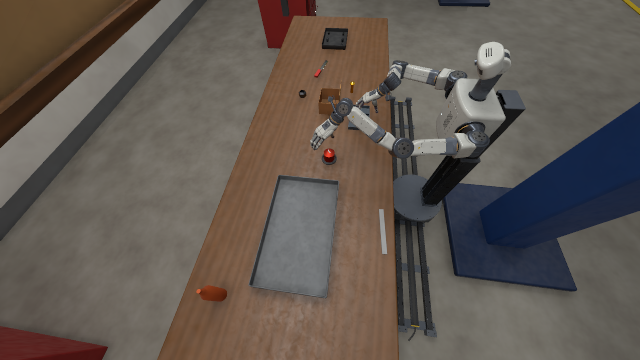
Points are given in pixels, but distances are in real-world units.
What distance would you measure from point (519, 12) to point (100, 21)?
19.799ft

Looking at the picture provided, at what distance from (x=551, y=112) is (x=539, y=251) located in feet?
6.522

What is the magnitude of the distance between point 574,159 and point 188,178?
123.81 inches

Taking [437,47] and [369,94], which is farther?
[437,47]

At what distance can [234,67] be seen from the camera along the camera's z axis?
11.537ft

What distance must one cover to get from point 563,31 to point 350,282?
554.0 cm

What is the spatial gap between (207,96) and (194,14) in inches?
103.57

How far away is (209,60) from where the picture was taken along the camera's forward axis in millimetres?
3639

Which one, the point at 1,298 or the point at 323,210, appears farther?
the point at 1,298

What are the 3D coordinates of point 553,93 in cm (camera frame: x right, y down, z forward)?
(308.7, -114.4, 296.5)

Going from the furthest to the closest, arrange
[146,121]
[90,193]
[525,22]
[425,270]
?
[525,22]
[146,121]
[90,193]
[425,270]

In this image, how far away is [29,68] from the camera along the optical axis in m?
0.539

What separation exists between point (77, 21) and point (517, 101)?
5.477 feet

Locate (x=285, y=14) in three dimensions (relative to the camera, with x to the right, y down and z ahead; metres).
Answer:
(-0.366, -1.756, 2.379)

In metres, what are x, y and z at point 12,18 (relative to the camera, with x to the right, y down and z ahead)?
(-0.692, -0.364, 0.505)

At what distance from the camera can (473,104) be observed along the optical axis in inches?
41.45

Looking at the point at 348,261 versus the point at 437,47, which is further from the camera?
the point at 437,47

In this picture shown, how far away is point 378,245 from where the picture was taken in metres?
1.133

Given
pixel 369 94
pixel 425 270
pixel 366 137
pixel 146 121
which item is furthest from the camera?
pixel 146 121

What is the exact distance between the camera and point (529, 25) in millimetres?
3835

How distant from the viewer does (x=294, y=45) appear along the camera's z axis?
2.101m

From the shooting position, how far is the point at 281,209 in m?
1.247

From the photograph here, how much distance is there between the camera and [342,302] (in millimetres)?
1010
